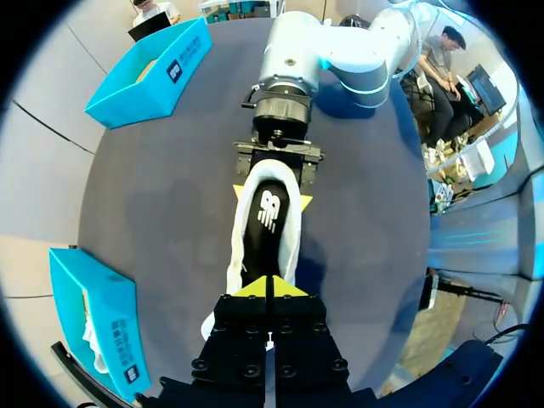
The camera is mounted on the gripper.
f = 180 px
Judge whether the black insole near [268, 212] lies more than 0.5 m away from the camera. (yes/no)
no

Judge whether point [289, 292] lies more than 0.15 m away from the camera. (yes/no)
no

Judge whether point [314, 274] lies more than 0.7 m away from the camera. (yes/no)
no

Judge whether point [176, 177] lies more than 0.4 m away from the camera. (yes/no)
no

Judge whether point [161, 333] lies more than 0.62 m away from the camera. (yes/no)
no

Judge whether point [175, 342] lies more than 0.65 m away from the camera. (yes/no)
no

